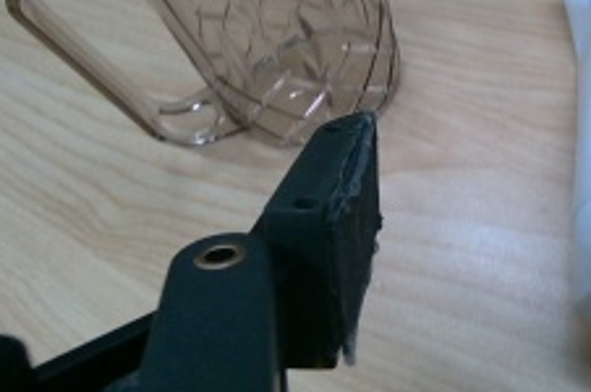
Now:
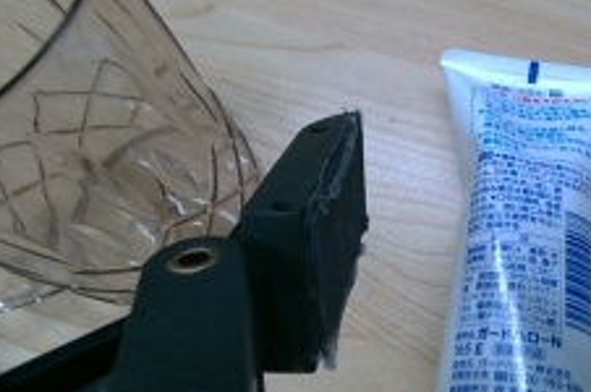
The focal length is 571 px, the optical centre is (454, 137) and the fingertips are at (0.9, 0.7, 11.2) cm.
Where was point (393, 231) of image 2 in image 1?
[518, 95]
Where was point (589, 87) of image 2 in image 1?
out of view
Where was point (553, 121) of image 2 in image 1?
out of view
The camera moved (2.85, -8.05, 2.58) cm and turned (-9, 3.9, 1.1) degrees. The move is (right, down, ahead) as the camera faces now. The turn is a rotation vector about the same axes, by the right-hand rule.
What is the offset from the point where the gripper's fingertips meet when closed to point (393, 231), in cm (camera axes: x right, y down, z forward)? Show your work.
Match in image 1: (518, 95)
Lens distortion: small
Without the rotation = (518, 95) rotated by (9, -3.9, -1.1) degrees = (478, 3)
Parallax in y = 3 − 231 = -228 px
Pixels from centre = 3 − 137 = -134 px
Depth = (focal length × move down − pixels from centre × move ahead) ÷ parallax = (571 × (-8.05) − (-134) × 2.58) ÷ (-228) = (-4596.55 − (-345.72)) ÷ (-228) = -4250.83 ÷ (-228) = 18.6 cm
Right of the camera = (x − centre x) × depth ÷ focal length = (393 − 454) × 18.6 ÷ 571 = -2.0 cm
Down from the camera = (y − centre y) × depth ÷ focal length = (231 − 137) × 18.6 ÷ 571 = 3.1 cm
Offset = (right, down, depth) − fingertips = (-2.0, 3.1, 18.6) − (0.9, 0.7, 11.2) = (-2.9, 2.4, 7.4) cm
Would the fingertips close on that exact spot? no
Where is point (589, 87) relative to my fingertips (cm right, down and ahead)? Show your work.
Match in image 1: out of view, so can't triangulate
Estimated depth ≈ 19.2 cm
Right of the camera = (x − centre x) × depth ÷ focal length = (589 − 454) × 19.2 ÷ 571 = 4.5 cm
Down from the camera = (y − centre y) × depth ÷ focal length = (87 − 137) × 19.2 ÷ 571 = -1.7 cm
Offset = (right, down, depth) − fingertips = (4.5, -1.7, 19.2) − (0.9, 0.7, 11.2) = (3.6, -2.4, 8.0) cm
Would the fingertips close on that exact spot? no
